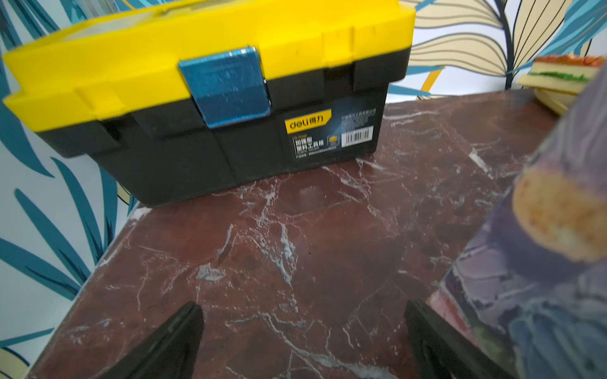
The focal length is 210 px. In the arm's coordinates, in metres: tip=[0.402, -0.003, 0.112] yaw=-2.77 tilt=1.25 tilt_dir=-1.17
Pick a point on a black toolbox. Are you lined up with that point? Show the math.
Black toolbox: at (184, 154)
Spot straight below the gripper: (315, 353)
Error right in the image: about -0.134 m
Error up in the image: about 0.160 m
Image right, in the arm's axes = (cos(yaw), sin(yaw)) = (cos(-2.77), sin(-2.77)) = (-0.932, -0.363)
Image up, in the arm's axes = (-sin(yaw), cos(yaw)) = (0.363, -0.932)
Move = error right * image right + error up * image up = -0.134 * (-0.932, -0.363) + 0.160 * (0.363, -0.932) = (0.183, -0.100) m
Target = tip + move = (0.402, -0.003) + (0.183, -0.100) = (0.585, -0.103) m
Length of the move = sqrt(0.183^2 + (-0.100)^2) = 0.209 m
Lined up (within 0.02 m)? 0.209 >= 0.02, so no
